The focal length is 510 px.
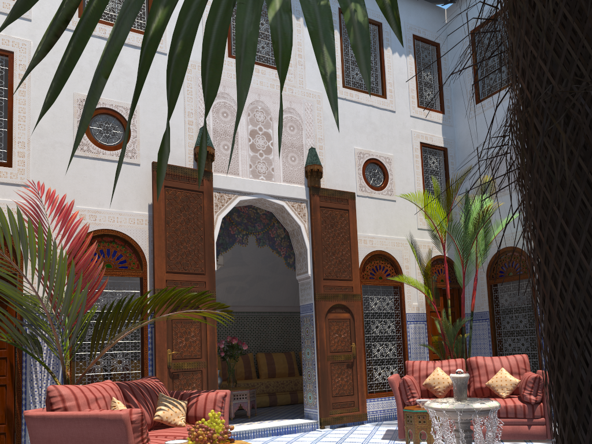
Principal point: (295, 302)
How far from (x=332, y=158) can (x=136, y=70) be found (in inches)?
84.9

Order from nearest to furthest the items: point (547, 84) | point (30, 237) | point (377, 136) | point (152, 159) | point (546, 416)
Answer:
point (547, 84) → point (30, 237) → point (546, 416) → point (152, 159) → point (377, 136)

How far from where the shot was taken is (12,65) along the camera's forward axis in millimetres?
4100

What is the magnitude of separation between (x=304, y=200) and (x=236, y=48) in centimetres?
391

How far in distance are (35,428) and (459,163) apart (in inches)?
227

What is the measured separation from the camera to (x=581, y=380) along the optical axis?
47 centimetres

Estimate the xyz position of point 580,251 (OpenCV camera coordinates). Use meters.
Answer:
(0.26, -0.05, 0.46)

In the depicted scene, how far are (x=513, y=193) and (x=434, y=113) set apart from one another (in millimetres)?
1507

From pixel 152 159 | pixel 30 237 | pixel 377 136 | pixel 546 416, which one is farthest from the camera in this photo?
pixel 377 136

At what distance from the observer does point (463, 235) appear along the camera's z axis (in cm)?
501

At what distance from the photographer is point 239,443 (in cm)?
277

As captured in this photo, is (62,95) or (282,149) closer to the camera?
(62,95)

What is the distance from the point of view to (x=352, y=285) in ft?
17.9

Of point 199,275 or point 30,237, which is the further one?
point 199,275

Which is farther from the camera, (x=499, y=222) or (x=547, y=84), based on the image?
(x=499, y=222)

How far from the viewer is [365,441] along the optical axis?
14.5 feet

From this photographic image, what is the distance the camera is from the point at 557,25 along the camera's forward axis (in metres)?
0.47

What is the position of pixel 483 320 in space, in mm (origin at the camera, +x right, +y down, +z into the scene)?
(2284, 226, 6165)

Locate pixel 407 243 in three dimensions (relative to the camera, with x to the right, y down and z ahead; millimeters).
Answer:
(1322, -689, 5985)

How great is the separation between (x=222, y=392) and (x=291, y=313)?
4.18 metres

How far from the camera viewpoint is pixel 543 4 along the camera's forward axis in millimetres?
501

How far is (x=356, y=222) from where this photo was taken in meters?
5.56

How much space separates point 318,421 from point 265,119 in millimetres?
3134
